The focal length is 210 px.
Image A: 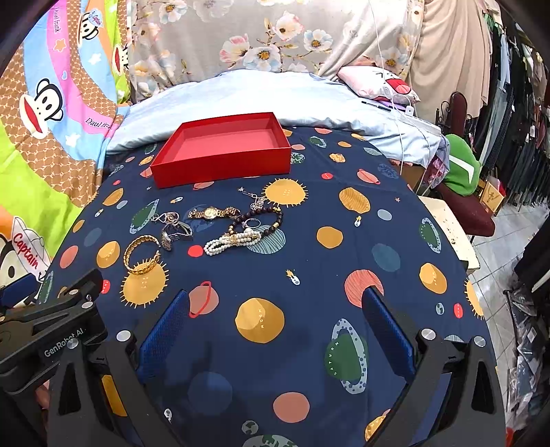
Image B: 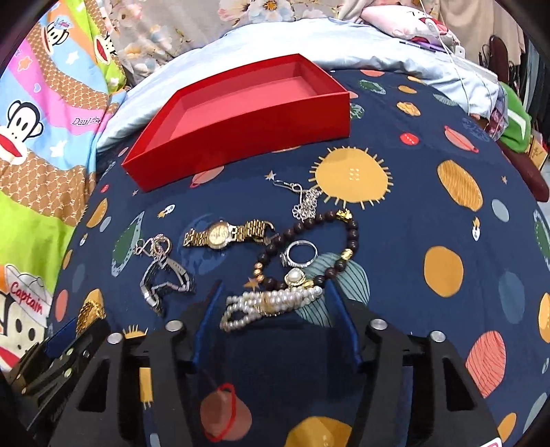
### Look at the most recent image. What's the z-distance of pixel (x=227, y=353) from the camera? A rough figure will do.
11 cm

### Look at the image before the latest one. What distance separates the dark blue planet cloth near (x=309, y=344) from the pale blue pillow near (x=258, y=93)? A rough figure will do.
89 cm

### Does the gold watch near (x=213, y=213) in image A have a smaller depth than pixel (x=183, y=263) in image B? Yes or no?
No

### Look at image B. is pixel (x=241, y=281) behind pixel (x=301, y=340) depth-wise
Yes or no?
Yes

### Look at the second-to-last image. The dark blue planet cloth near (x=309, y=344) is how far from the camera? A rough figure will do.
17 cm

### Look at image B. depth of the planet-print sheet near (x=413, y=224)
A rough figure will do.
13 cm

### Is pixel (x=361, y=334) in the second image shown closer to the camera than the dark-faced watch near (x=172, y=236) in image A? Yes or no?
Yes

